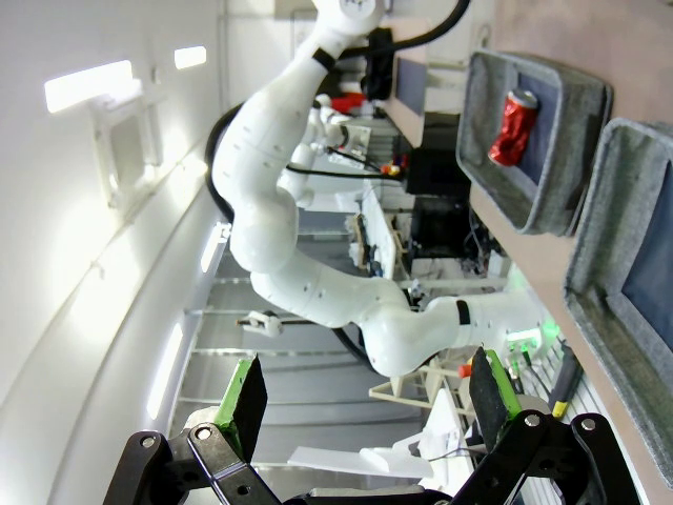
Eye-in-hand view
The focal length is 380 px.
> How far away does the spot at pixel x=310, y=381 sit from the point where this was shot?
3.49 m
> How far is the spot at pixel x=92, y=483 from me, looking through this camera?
1.71 m
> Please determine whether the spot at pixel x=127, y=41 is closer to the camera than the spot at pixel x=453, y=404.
no
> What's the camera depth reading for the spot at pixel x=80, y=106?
1.83 m
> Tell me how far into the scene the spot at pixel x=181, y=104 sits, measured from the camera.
3.54 m
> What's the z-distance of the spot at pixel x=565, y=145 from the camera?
0.38 m
